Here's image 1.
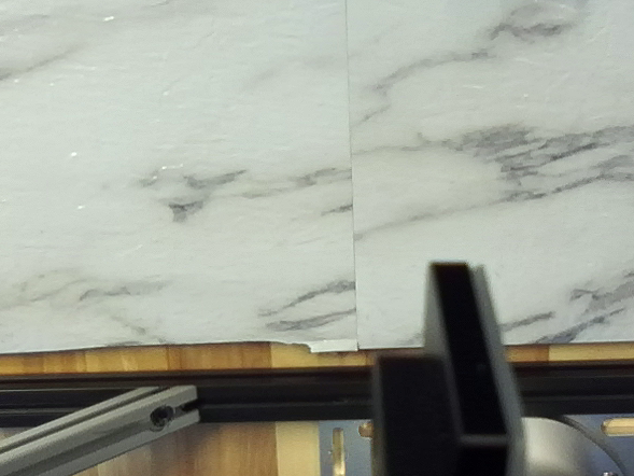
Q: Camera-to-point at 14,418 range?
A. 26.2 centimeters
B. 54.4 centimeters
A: B. 54.4 centimeters
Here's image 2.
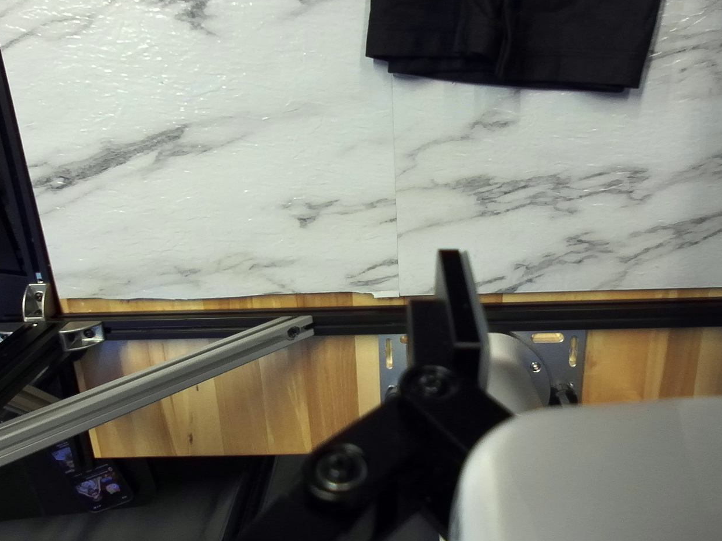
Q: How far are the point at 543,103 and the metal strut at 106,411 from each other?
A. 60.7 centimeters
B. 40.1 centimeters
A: B. 40.1 centimeters
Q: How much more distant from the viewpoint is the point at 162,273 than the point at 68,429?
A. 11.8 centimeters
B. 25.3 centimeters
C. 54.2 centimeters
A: A. 11.8 centimeters
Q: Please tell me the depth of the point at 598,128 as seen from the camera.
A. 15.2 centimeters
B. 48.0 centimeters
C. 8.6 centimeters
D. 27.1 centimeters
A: B. 48.0 centimeters
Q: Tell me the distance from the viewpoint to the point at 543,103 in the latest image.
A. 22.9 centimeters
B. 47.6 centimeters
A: B. 47.6 centimeters
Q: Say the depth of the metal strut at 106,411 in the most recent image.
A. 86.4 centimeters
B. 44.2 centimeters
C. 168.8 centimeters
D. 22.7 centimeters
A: B. 44.2 centimeters
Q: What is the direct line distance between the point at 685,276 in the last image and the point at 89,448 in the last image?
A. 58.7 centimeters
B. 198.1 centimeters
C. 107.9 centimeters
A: A. 58.7 centimeters
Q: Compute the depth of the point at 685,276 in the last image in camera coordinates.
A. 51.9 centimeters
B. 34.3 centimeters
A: A. 51.9 centimeters
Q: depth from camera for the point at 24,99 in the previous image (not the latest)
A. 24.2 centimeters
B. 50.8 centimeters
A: B. 50.8 centimeters
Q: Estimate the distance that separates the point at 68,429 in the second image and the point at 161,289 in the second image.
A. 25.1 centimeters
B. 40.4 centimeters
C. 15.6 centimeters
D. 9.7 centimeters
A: C. 15.6 centimeters
